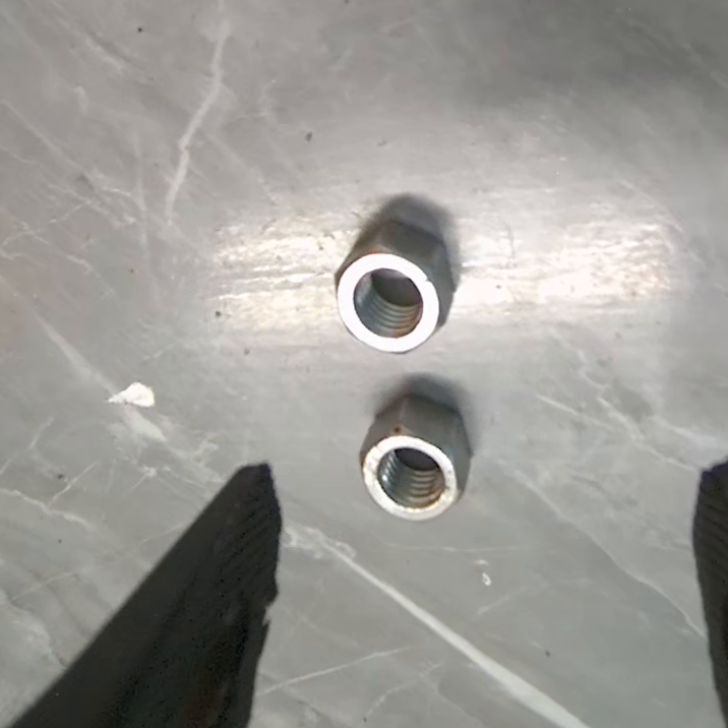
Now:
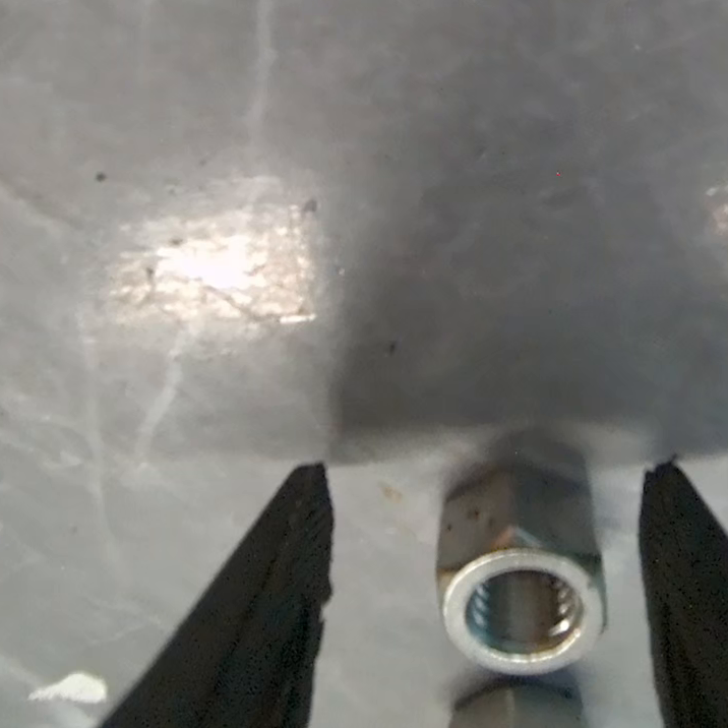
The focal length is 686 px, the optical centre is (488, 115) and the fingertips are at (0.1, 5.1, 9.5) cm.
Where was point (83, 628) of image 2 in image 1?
[139, 347]
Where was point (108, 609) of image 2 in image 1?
[153, 332]
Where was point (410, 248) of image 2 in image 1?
[313, 68]
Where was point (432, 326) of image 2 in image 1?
[331, 121]
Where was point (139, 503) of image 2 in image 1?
[168, 251]
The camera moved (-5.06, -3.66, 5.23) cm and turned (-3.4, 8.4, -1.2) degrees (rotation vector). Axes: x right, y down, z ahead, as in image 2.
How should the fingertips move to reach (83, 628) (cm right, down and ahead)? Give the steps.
Match in image 1: (139, 347)
Lens distortion: small
With the camera's turn undone = (139, 347) rotated by (3.4, -8.4, 1.2) degrees = (5, 313)
Disparity in y = 313 - 628 = -315 px
Pixels from centre = 313 - 115 = 198 px
Depth = (focal length * move down - pixels from centre * move ahead) / disparity = (686 * (-3.66) - 198 * 5.23) / (-315) = (-2510.76 - 1035.54) / (-315) = -3546.3 / (-315) = 11.3 cm
Right of the camera ~ -6.7 cm
Down from the camera ~ 7.9 cm
Offset = (right, down, depth) - fingertips = (-6.7, 7.9, 11.3) - (0.1, 5.1, 9.5) = (-6.8, 2.8, 1.8) cm
If I closed now, would that point be between the fingertips? no
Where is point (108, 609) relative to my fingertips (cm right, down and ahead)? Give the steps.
Match in image 1: (153, 332)
Lens distortion: small
With the camera's turn undone = (153, 332) rotated by (3.4, -8.4, 1.2) degrees = (21, 296)
Disparity in y = 296 - 609 = -313 px
Pixels from centre = 296 - 115 = 181 px
Depth = (focal length * move down - pixels from centre * move ahead) / disparity = (686 * (-3.66) - 181 * 5.23) / (-313) = (-2510.76 - 946.63) / (-313) = -3457.39 / (-313) = 11.0 cm
Right of the camera ~ -6.1 cm
Down from the camera ~ 7.4 cm
Offset = (right, down, depth) - fingertips = (-6.1, 7.4, 11.0) - (0.1, 5.1, 9.5) = (-6.2, 2.3, 1.5) cm
If I closed now, would that point be between the fingertips? no
